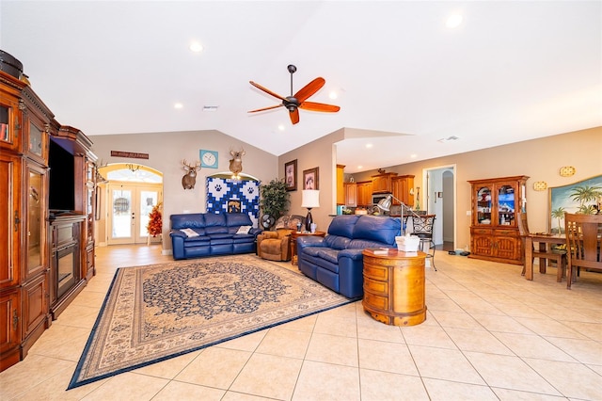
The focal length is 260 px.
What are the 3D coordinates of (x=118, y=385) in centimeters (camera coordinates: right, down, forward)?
(-115, 116, 162)

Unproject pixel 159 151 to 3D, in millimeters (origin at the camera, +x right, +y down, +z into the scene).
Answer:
(-3415, -1191, 6199)

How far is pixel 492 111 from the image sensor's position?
3.96 metres

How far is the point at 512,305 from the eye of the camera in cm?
292

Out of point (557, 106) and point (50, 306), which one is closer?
point (50, 306)

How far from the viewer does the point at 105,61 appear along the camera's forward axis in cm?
298

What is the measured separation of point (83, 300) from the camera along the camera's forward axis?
311 centimetres

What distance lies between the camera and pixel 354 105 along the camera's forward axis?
4184 millimetres

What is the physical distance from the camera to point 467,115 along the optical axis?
414 cm

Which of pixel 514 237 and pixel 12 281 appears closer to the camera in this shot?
pixel 12 281

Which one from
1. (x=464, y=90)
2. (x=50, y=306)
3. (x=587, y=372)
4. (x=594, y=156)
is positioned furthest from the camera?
(x=594, y=156)

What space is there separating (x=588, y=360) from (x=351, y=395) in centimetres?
182

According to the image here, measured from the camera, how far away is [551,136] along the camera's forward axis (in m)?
4.97

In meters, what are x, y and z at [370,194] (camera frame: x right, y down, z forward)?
(2.26, -0.20, 8.38)

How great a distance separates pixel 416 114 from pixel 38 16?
463 cm

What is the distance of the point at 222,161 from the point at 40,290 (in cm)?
493

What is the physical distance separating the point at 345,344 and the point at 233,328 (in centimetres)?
102

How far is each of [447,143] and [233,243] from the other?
529 centimetres

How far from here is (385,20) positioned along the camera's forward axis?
2512 mm

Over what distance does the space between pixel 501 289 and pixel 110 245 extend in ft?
31.4

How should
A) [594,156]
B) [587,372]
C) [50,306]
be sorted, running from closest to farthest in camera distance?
[587,372] < [50,306] < [594,156]

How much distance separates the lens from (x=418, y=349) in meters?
2.02

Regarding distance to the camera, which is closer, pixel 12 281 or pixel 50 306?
pixel 12 281
